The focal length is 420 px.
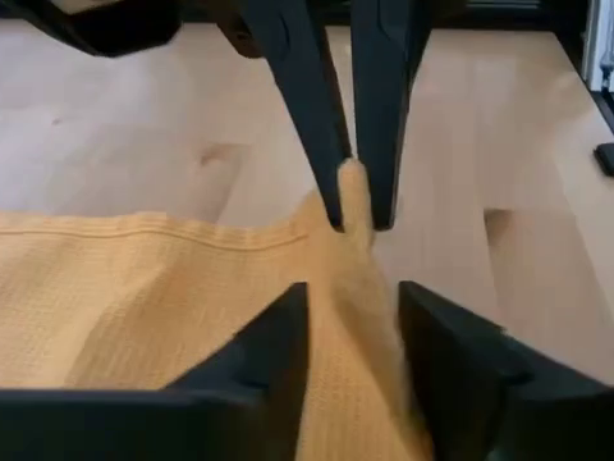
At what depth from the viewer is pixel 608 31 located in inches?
11.93

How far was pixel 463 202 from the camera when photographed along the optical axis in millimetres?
224

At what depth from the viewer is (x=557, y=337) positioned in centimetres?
16.8

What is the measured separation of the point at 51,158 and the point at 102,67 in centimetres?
13.5

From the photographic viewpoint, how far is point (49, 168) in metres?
0.27

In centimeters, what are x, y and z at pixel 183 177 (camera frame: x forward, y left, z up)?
(25.2, 7.5, 3.2)

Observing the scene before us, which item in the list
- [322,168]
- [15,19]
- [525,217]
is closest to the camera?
[322,168]

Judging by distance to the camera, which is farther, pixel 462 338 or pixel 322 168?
pixel 322 168

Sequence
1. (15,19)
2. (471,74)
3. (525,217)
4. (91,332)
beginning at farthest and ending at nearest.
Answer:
1. (15,19)
2. (471,74)
3. (525,217)
4. (91,332)

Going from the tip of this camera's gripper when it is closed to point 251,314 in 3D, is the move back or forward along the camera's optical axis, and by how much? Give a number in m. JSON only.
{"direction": "forward", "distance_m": 0.071}

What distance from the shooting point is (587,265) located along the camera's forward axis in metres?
0.19

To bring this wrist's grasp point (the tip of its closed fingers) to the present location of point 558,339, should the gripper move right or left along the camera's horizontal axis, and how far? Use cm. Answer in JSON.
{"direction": "right", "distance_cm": 9.1}

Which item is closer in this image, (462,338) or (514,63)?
(462,338)

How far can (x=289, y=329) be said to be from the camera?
76 millimetres

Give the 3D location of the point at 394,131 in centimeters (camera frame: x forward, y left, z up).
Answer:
(9.6, -2.0, 2.3)

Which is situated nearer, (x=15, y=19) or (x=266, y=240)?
(x=266, y=240)

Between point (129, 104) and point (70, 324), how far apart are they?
19.6 cm

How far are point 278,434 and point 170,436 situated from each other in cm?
3.4

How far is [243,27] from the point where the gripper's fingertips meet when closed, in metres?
0.09

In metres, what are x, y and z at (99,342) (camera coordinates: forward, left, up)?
(0.173, 0.087, -0.047)

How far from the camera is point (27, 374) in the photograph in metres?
0.17

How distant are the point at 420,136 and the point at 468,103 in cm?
5.8

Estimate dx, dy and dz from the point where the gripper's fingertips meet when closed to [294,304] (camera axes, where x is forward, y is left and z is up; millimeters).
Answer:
(-20, 14, 4)

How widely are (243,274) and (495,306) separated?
114 mm

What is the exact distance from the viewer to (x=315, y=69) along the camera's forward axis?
0.09m

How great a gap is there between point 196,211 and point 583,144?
0.790 feet

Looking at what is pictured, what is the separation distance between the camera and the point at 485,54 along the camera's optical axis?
0.35 metres
